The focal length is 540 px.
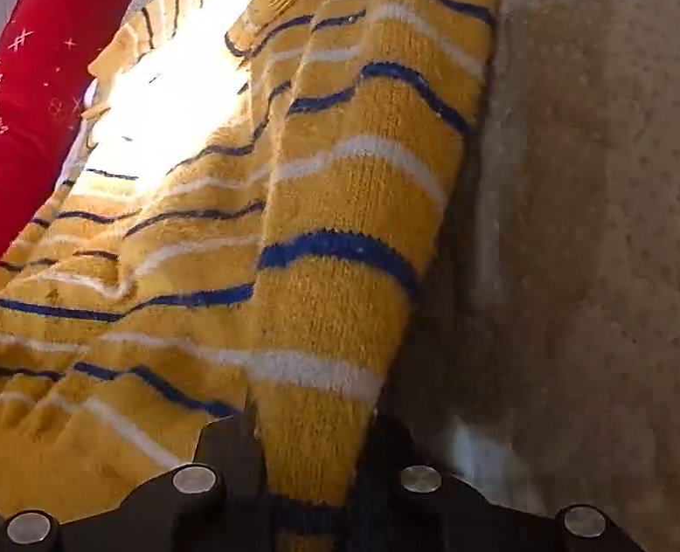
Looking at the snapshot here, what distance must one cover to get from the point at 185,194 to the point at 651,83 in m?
0.189

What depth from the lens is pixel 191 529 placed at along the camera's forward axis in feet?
0.242

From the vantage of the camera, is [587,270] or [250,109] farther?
[250,109]

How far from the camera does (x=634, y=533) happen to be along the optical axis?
87mm

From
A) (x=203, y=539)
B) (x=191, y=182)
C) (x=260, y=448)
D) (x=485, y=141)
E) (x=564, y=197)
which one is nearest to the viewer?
(x=203, y=539)

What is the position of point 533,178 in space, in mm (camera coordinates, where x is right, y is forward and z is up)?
(47, 123, 23)

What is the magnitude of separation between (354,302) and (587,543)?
2.44 inches

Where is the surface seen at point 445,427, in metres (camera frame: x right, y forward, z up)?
(0.026, 0.124, -0.036)

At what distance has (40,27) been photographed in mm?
602

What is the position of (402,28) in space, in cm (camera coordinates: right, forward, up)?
(1.7, 12.7, 6.3)

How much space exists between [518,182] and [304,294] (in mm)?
61

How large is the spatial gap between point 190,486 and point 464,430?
0.219 feet

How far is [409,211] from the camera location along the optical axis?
0.112 meters

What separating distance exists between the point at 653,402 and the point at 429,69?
0.302 feet

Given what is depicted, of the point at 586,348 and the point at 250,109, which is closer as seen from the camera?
the point at 586,348

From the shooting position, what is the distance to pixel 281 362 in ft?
0.335

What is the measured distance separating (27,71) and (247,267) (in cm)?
62.1

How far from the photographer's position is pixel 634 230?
0.329 feet

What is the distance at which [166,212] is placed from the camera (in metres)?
0.232

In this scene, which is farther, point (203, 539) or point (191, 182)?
point (191, 182)

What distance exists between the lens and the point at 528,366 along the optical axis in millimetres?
112

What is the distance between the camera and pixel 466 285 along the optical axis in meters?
0.130

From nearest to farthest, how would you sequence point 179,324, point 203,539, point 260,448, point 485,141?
1. point 203,539
2. point 260,448
3. point 485,141
4. point 179,324
